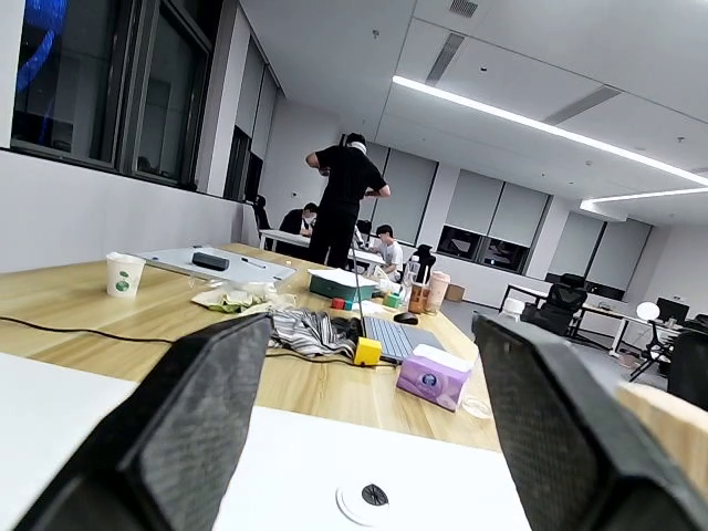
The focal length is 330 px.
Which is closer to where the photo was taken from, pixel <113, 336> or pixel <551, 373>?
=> pixel <551, 373>
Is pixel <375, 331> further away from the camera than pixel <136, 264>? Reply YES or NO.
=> YES.
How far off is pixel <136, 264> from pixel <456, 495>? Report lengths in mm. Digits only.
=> 746
